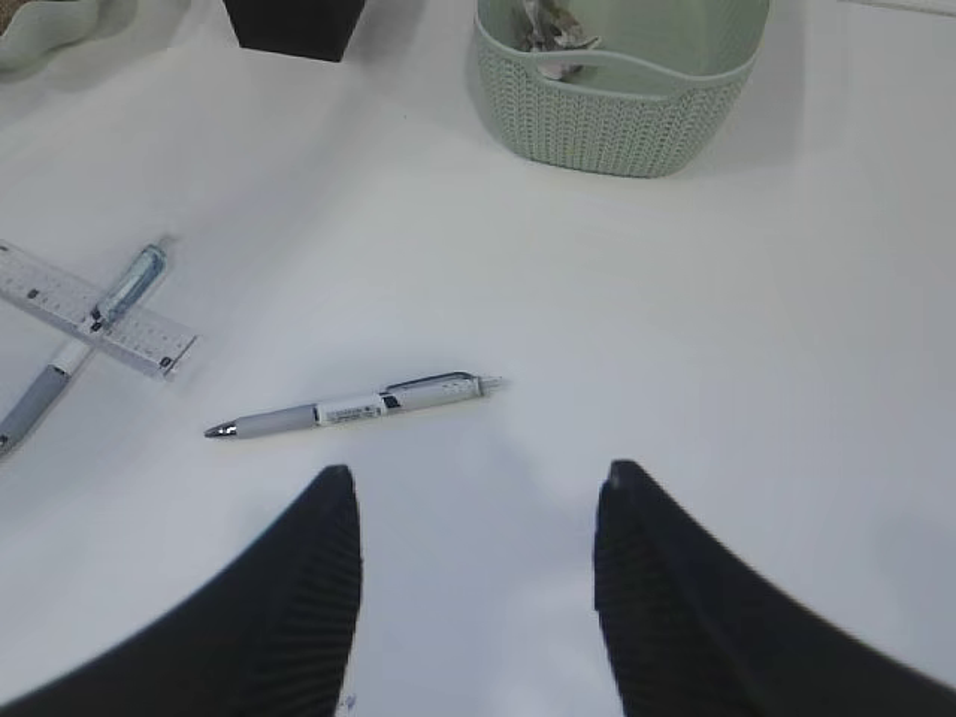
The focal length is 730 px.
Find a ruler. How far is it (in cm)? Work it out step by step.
Location: (144, 339)
Edge pixels: (76, 337), (99, 288)
Size in pixels = √((99 − 76)² + (337 − 288)²) = 54 px
True size ≈ 3.0 cm
Distance from the camera = focal length × true size / size in pixels = 730 × 3.0 / 54 = 40.6 cm
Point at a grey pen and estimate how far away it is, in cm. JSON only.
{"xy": [147, 268], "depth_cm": 40.9}
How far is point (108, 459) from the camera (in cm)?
36.5
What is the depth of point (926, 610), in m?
0.326
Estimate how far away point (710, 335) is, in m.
0.392
